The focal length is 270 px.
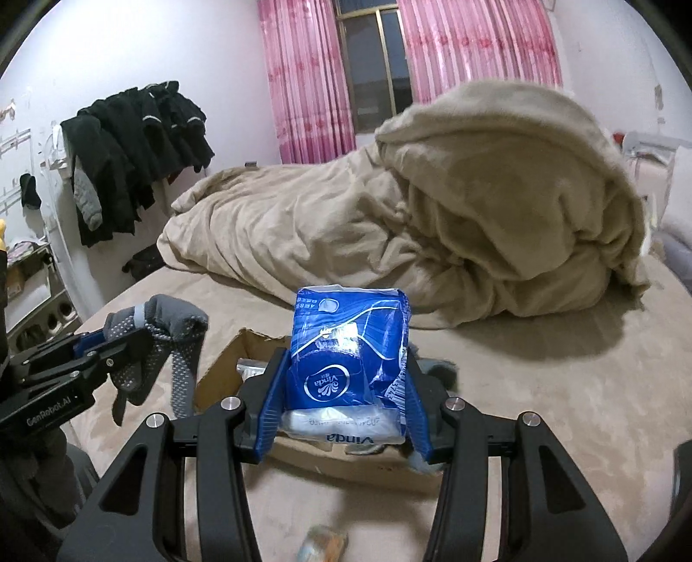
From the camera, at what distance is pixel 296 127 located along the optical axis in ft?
8.374

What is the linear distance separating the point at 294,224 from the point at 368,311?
37.7cm

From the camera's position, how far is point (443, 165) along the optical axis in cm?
26.4

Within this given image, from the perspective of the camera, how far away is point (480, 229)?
0.322m

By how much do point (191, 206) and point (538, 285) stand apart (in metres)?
0.915

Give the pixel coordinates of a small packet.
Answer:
[322,543]

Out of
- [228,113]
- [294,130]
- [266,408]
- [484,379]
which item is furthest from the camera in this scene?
[294,130]

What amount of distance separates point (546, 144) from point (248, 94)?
9.761 feet

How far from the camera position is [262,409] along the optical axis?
0.077m

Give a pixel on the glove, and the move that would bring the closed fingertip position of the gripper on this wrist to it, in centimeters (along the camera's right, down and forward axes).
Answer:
(168, 342), offset (-11.6, 0.2, 1.8)

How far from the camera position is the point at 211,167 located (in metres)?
2.041

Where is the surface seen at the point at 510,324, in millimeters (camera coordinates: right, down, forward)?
(267, 65, 360)

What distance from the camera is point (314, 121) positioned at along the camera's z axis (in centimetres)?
246.0

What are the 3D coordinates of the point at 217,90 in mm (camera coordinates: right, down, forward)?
(-1176, -1825, 1819)

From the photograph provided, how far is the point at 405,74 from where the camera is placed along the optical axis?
80.33 inches

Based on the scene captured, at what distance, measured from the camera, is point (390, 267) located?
0.379 metres

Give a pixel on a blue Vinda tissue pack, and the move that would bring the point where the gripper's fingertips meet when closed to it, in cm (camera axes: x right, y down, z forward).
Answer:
(346, 350), offset (0.1, -0.8, -1.7)

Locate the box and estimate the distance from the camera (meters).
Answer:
[225, 368], 0.279 meters

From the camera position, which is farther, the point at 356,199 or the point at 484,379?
the point at 356,199

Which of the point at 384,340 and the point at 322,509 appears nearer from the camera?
the point at 384,340

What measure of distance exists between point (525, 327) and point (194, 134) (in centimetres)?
197.1
